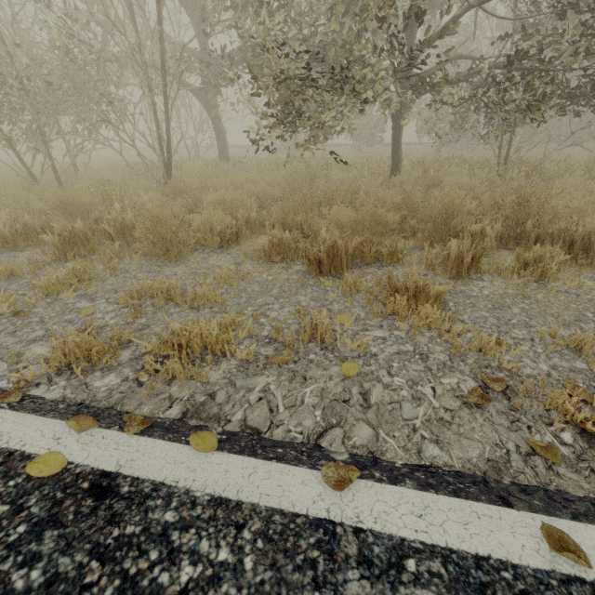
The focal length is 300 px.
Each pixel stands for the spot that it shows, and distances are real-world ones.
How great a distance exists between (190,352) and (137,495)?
0.90 meters

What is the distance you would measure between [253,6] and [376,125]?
14.4 meters

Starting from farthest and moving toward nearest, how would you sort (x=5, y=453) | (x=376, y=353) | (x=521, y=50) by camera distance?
(x=521, y=50) → (x=376, y=353) → (x=5, y=453)

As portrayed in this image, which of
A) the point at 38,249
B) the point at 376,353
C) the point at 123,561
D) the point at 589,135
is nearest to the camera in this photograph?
the point at 123,561

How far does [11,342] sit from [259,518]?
7.37ft

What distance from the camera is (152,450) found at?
119cm

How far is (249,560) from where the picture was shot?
86cm

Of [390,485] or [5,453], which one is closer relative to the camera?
[390,485]

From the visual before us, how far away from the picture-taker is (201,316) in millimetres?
2379

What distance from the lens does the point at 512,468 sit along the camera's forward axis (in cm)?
122

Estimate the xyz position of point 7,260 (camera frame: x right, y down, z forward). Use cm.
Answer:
(-350, -44, 359)

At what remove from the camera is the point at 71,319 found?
238cm

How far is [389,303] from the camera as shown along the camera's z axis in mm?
2512

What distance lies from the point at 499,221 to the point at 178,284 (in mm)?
4057

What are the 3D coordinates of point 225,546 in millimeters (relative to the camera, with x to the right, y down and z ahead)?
(-216, 745, 892)

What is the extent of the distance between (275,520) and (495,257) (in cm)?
358

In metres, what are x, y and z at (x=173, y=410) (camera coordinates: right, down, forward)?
(-0.63, 0.57, 1.51)

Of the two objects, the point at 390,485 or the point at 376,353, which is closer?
the point at 390,485

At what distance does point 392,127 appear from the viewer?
7742mm

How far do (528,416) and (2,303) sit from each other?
3970 mm

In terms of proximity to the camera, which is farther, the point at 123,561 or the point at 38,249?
the point at 38,249

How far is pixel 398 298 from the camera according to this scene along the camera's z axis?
2.38 metres

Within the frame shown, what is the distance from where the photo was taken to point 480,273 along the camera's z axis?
9.89 feet
